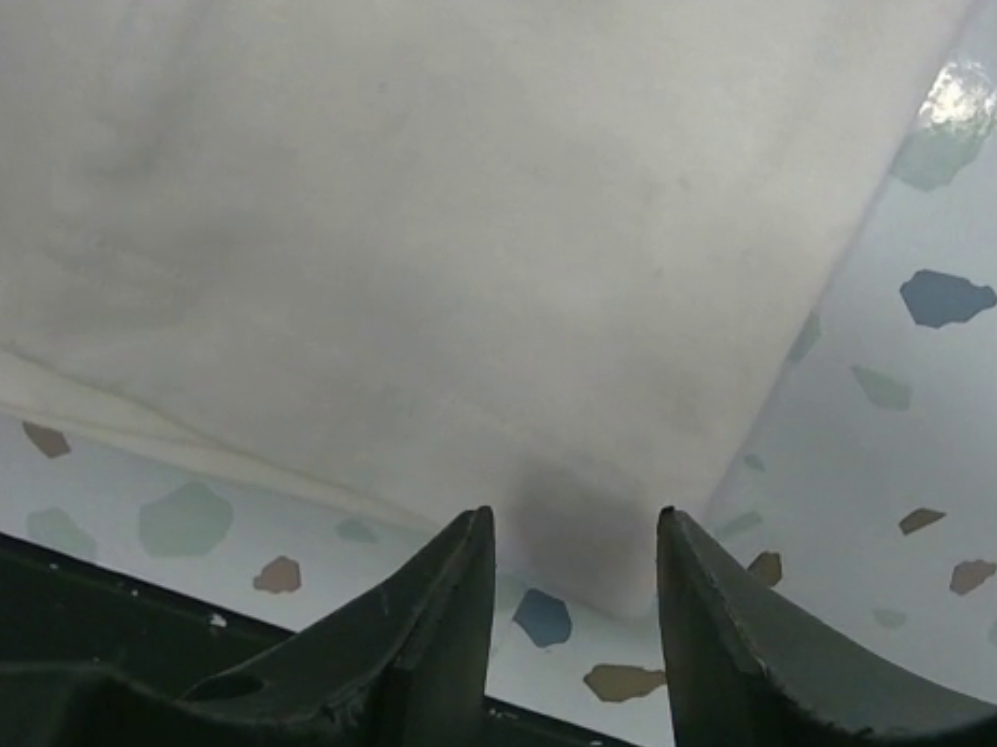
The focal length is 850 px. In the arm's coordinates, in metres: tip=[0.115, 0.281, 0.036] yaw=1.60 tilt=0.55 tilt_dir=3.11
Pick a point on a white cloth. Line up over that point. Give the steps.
White cloth: at (457, 203)
Going straight down, the gripper lands at: (569, 474)
Gap right in the image ≈ -0.020 m
Gap up in the image ≈ 0.055 m
Image right, in the arm's axes = (cos(yaw), sin(yaw)) = (cos(1.60), sin(1.60)) = (-0.029, 1.000)
Image up, in the arm's axes = (-sin(yaw), cos(yaw)) = (-1.000, -0.029)
Move = gap right * image right + gap up * image up = -0.020 * (-0.029, 1.000) + 0.055 * (-1.000, -0.029) = (-0.054, -0.022) m
New position = tip + move = (0.115, 0.281) + (-0.054, -0.022) = (0.061, 0.259) m
Distance to move = sqrt((-0.054)^2 + (-0.022)^2) = 0.058 m
Lined up already (within 0.02 m)? 0.058 >= 0.02, so no
